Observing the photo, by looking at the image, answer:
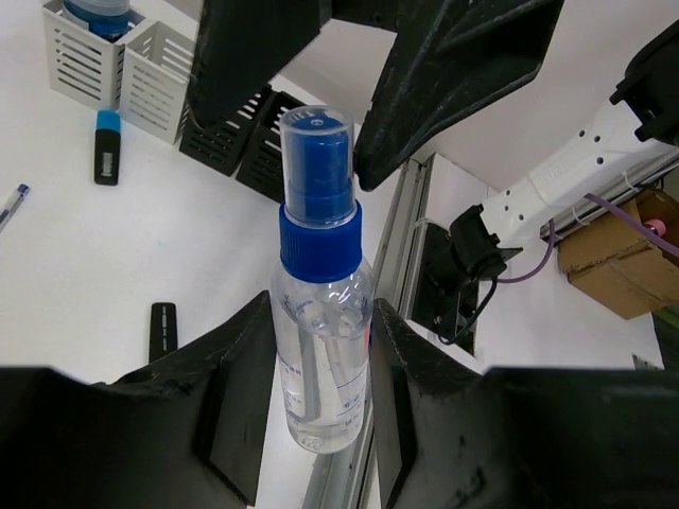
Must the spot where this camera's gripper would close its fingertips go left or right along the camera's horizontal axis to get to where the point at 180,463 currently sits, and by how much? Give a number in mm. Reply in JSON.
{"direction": "left", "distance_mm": 18}

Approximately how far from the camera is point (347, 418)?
0.16m

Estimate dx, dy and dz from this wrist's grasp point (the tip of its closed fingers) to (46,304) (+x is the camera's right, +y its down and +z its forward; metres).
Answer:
(-0.271, 0.027, 0.239)

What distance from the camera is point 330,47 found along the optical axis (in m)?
0.73

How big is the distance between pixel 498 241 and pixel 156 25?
1.619ft

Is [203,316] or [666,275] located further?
[666,275]

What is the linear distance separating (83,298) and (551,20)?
1.437 ft

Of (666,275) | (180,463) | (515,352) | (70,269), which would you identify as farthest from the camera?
(666,275)

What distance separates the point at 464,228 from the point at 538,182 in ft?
0.38

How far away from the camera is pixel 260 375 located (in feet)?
0.37

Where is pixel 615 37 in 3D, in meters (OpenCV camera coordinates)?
(0.406, -0.324, 0.605)

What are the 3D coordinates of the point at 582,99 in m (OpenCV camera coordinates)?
(0.402, -0.263, 0.680)

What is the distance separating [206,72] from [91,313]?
0.37 metres

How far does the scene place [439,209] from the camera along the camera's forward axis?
0.73 metres

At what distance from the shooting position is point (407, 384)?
0.07 meters

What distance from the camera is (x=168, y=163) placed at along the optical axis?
1.745 feet

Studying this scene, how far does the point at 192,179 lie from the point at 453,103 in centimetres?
47.7

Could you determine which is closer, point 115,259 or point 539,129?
point 115,259

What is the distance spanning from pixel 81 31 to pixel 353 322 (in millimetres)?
489

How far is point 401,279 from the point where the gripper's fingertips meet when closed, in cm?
48.5

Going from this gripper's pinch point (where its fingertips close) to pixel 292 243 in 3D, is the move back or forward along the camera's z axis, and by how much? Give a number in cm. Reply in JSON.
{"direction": "back", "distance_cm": 3.6}

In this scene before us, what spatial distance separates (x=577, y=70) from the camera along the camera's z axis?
25.60 inches

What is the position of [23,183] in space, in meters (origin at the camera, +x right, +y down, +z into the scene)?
(-0.333, -0.078, 0.435)

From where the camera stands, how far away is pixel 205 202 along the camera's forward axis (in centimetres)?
53.0

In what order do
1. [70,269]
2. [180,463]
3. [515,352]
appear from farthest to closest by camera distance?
[515,352] → [70,269] → [180,463]

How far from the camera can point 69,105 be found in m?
0.51
